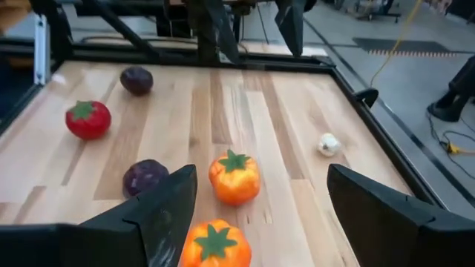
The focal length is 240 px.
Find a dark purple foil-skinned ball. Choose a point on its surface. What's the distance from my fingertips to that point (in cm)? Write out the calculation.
Where the fingertips would meet: at (264, 177), depth ≈ 10.9 cm
Dark purple foil-skinned ball: at (147, 171), depth ≈ 34.5 cm
Forward = object depth - fingertip depth = 34.5 - 10.9 = 23.6 cm
Right of the fingertips ≈ -14.4 cm
Down from the fingertips ≈ 3.3 cm
Total distance = √(forward² + right² + down²) = √(23.6² + (-14.4)² + 3.3²) = 27.8 cm
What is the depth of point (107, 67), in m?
0.644
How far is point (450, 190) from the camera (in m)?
1.724
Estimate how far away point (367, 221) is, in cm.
7.9
